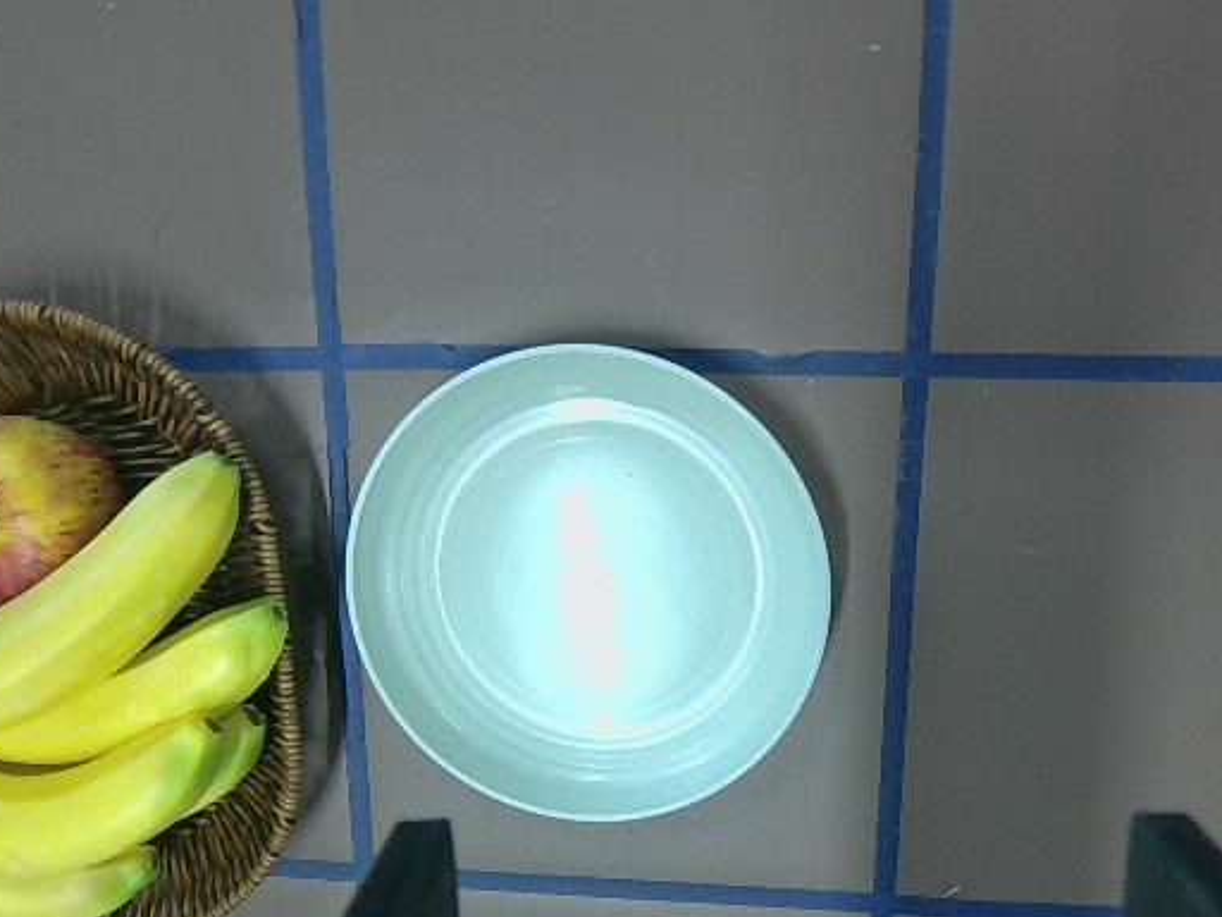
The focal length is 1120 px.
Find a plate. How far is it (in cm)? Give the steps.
Pixel: (590, 583)
Endpoints: (347, 582), (829, 582)
Size in pixels = 829 - 347 = 482 px
Physical size ≈ 19.6 cm
Distance = focal length · physical size / size in pixels = 1120 · 19.6 / 482 = 45.5 cm
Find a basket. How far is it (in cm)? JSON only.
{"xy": [39, 359], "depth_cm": 44.9}
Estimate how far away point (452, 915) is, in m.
0.142
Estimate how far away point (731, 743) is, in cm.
46.6
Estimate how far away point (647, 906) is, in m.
0.509
